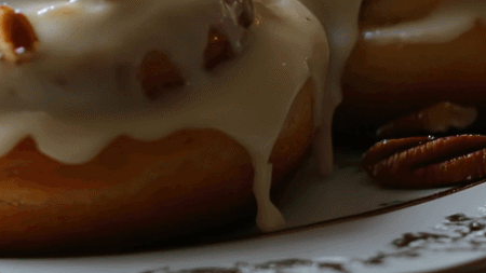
Q1. I want to know how far the glazed cinnamon roll @ 0,50 is from the camera.
a. 22.2 centimetres b. 34.3 centimetres
A1. b

Q2. Checking: how far is the pecan half @ 431,120 from my camera right now?
a. 27.5 centimetres b. 38.5 centimetres
A2. b

Q3. distance from camera to point 274,87?
a. 16.5 centimetres b. 35.7 centimetres c. 77.1 centimetres d. 166.4 centimetres
A3. b

Q4. What's the depth to point 136,272?
a. 15.7 centimetres b. 7.4 centimetres c. 33.6 centimetres
A4. c

Q5. Point 301,11 from the glazed cinnamon roll @ 0,50, distance?
a. 3.4 centimetres b. 6.4 centimetres
A5. b

